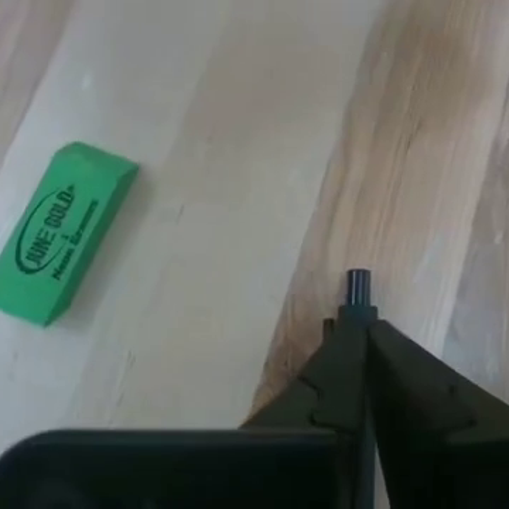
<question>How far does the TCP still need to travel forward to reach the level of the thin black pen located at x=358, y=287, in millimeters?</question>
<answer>About 15 millimeters.</answer>
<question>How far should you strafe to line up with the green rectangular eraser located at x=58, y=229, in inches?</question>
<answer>About 3.1 inches to the left, I think.</answer>
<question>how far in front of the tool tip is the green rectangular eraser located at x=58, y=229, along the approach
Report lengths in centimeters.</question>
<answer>Approx. 1.7 centimeters.</answer>
